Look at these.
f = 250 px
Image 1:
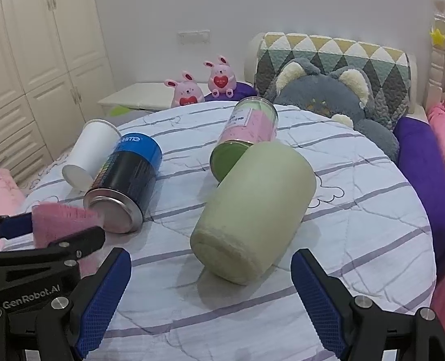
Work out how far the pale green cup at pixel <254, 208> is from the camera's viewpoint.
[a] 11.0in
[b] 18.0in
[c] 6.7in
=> c
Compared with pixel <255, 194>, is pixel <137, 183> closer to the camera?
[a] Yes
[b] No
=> b
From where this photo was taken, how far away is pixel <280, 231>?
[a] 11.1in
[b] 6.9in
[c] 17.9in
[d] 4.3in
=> b
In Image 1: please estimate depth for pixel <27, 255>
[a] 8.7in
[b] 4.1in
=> b
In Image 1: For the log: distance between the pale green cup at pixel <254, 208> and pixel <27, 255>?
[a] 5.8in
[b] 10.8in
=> a
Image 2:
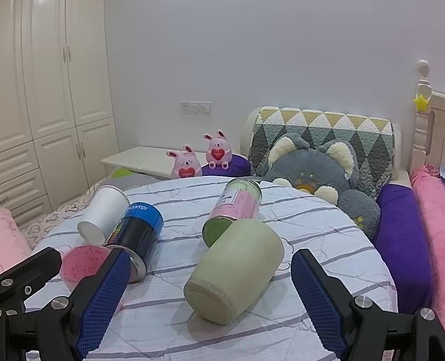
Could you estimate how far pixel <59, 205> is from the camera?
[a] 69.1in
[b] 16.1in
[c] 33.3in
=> a
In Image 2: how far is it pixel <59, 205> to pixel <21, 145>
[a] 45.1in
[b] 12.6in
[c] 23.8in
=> c
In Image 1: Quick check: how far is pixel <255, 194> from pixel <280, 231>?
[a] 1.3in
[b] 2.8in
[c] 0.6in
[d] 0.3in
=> a
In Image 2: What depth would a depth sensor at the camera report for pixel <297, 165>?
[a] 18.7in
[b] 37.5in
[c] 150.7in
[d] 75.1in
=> b
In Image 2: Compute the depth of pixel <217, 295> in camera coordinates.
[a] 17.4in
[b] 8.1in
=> b
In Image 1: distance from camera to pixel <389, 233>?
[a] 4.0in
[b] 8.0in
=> b
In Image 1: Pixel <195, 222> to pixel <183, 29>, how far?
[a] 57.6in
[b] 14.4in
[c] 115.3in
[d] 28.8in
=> a
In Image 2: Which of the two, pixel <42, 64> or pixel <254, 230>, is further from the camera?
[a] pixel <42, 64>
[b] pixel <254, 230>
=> a
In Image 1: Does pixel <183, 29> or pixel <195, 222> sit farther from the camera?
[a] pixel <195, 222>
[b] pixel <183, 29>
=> b
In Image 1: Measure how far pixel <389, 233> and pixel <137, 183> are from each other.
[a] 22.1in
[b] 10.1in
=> b
